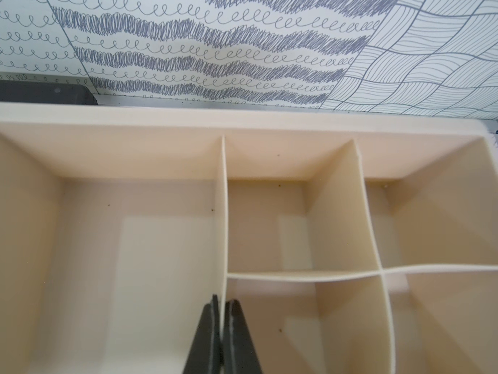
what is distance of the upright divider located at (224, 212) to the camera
10.7 centimeters
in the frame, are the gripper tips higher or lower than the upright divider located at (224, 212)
Lower
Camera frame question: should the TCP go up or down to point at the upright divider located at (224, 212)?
Up
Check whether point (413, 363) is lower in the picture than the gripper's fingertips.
Yes
